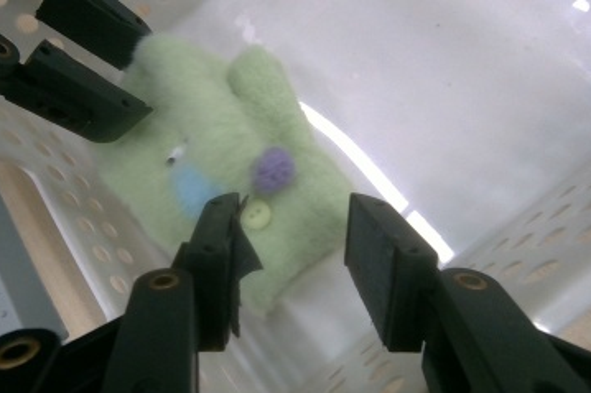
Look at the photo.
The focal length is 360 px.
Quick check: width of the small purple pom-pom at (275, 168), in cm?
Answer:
That'd be about 1.4 cm.
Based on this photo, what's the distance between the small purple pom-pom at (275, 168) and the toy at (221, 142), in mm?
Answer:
Estimated: 21 mm.
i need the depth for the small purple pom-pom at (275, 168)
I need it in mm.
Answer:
125 mm from the camera.
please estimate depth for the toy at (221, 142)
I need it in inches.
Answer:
The toy at (221, 142) sits about 4.9 in away.
